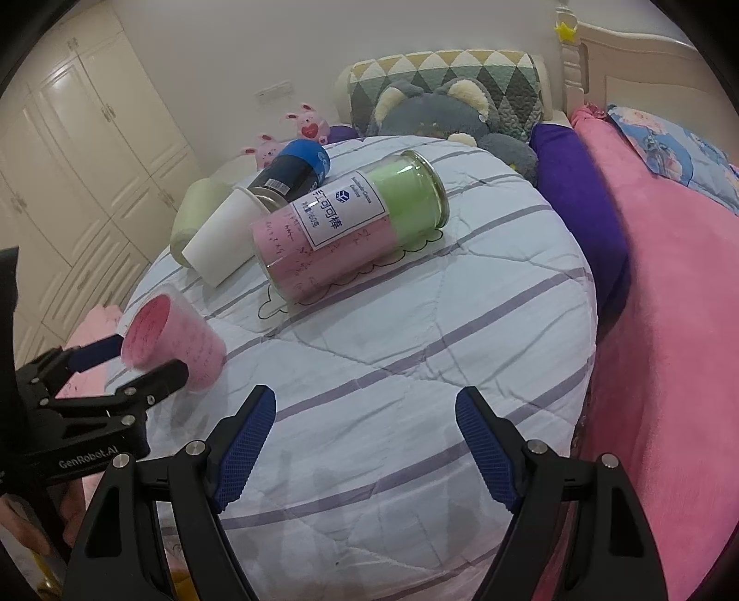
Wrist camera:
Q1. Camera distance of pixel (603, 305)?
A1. 38.7 centimetres

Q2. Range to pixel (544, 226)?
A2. 18.5 centimetres

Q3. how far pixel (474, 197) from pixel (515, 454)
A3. 22.0 centimetres

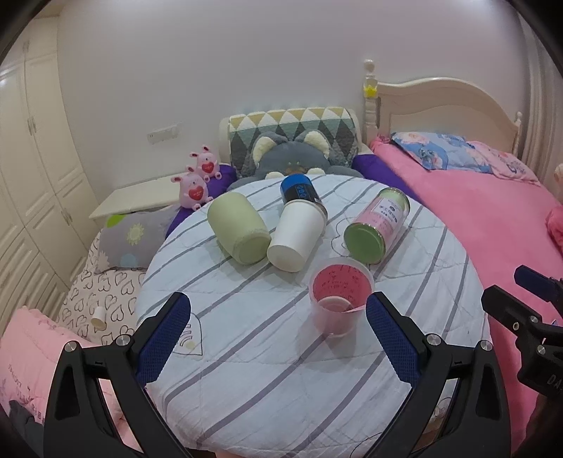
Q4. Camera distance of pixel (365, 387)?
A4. 16.2 centimetres

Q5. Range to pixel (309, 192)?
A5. 35.2 centimetres

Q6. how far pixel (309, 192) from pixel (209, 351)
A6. 27.8 centimetres

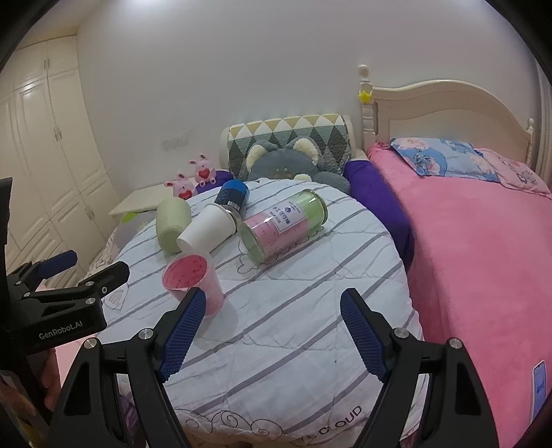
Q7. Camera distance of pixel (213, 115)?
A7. 116.7 centimetres

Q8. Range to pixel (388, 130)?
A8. 100.1 centimetres

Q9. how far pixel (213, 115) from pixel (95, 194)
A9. 136.2 centimetres

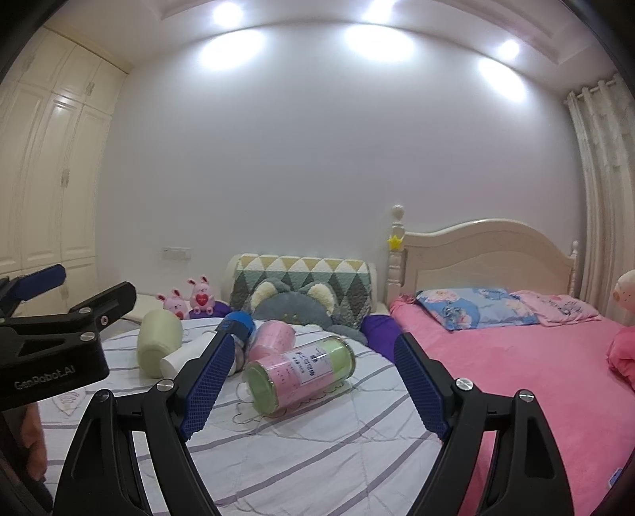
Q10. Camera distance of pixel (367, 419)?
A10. 23.8 centimetres

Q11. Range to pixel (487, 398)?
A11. 6.2 centimetres

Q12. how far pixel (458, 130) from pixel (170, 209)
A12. 184.3 centimetres

